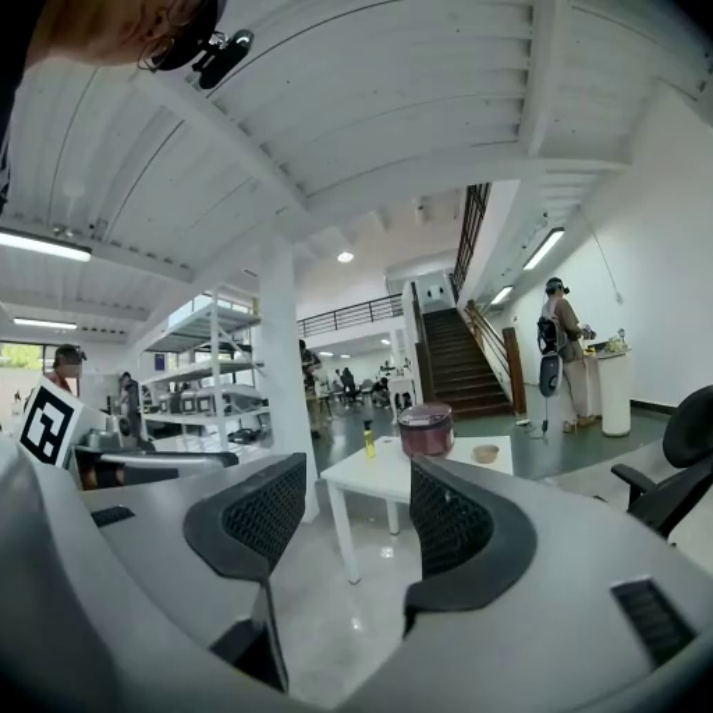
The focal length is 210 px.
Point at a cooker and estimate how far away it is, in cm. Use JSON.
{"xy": [426, 429], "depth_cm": 82.1}
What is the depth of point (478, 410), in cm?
290.5
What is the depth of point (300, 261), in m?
7.858
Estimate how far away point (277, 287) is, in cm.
174.2
